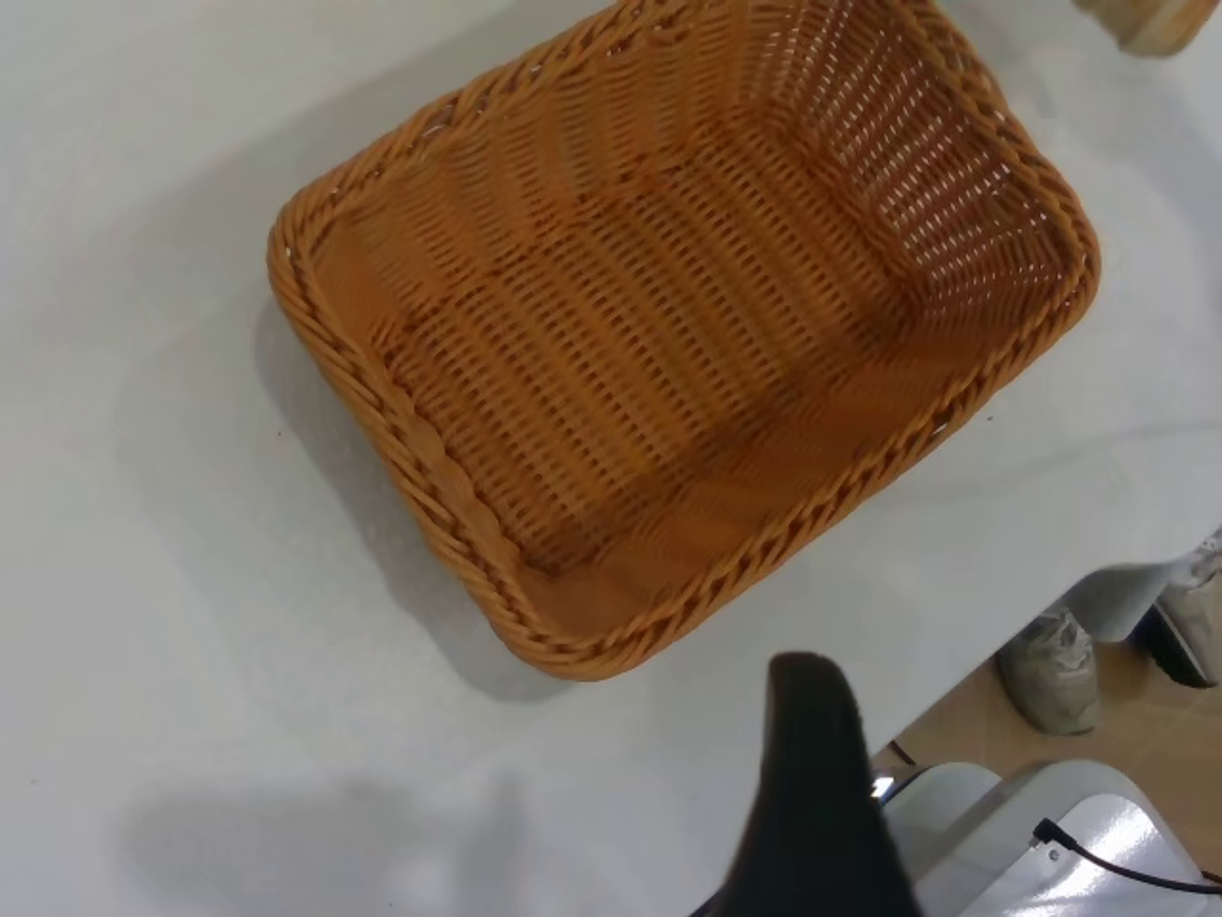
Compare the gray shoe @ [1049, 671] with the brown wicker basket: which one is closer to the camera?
the brown wicker basket
